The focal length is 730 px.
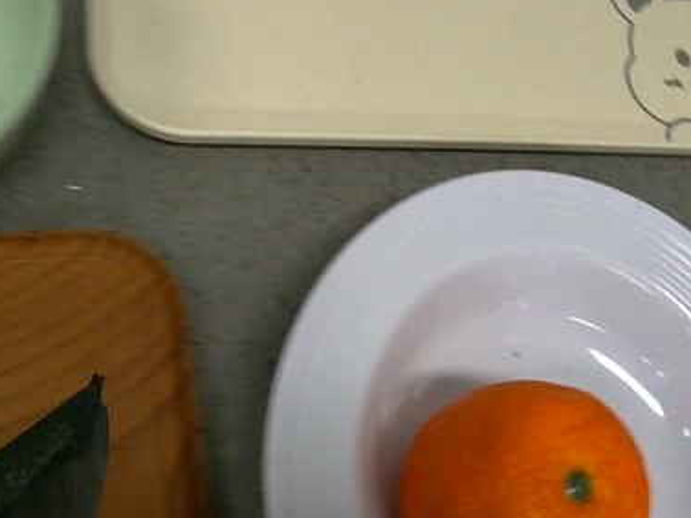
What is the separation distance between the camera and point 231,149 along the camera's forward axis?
28.9 cm

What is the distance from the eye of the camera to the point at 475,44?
349mm

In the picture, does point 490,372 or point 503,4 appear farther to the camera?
point 503,4

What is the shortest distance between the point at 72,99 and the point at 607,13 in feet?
0.895

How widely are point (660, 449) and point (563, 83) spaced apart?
176 mm

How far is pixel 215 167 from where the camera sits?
0.283m

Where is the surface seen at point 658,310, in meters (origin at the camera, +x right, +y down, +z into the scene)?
(0.123, 0.020, 0.287)

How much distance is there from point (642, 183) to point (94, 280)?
0.824 ft

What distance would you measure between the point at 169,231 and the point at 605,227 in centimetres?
16.9

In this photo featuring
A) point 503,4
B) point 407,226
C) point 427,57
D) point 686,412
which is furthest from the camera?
point 503,4

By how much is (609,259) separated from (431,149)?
88 mm

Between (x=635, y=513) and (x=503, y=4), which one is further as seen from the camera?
(x=503, y=4)

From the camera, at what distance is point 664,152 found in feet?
1.145

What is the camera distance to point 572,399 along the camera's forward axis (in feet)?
0.703

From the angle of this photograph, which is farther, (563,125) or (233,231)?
(563,125)

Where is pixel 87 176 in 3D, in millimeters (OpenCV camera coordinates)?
(-93, -30, 265)

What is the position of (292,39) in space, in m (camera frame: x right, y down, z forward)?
(-0.023, -0.094, 0.315)

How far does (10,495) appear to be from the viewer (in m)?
0.075

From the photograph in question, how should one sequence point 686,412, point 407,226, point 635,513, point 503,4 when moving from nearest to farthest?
point 635,513 → point 407,226 → point 686,412 → point 503,4

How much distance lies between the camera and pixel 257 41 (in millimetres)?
308

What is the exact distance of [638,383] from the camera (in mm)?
289

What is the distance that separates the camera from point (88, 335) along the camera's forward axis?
0.234m

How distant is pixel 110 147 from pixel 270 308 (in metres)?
0.084
